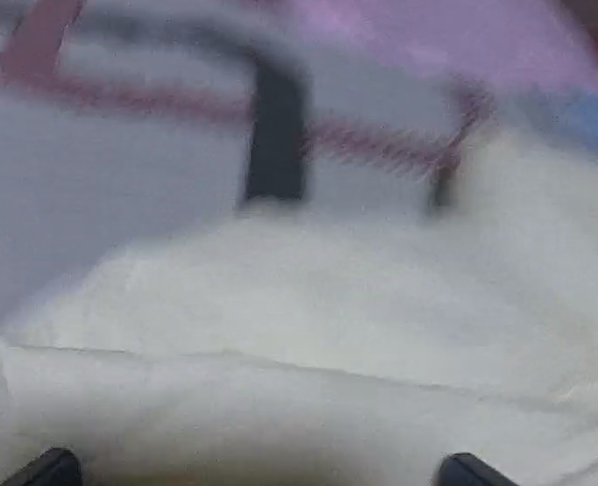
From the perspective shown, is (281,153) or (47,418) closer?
(47,418)

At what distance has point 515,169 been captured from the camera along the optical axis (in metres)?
0.246

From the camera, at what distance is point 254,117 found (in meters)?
0.285

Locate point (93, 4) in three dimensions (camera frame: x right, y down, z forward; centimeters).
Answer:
(-10.8, -13.1, 32.6)

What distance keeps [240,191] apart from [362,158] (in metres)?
0.067

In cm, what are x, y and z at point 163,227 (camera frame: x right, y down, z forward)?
(-4.5, -0.6, 21.8)

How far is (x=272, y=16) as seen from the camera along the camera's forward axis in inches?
14.54

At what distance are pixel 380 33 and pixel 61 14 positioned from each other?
194 millimetres

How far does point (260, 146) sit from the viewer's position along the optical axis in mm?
270

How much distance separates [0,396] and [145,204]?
0.352 feet

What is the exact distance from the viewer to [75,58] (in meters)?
0.284

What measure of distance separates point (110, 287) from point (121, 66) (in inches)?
6.56

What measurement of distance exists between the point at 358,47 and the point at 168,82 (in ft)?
0.439

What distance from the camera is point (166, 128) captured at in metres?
0.261

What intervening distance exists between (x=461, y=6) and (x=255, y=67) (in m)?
0.319

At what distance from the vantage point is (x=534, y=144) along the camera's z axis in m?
0.268

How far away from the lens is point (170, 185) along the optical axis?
9.29 inches

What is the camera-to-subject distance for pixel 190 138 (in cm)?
26.1

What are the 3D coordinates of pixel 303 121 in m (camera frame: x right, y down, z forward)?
(0.002, -0.055, 0.293)
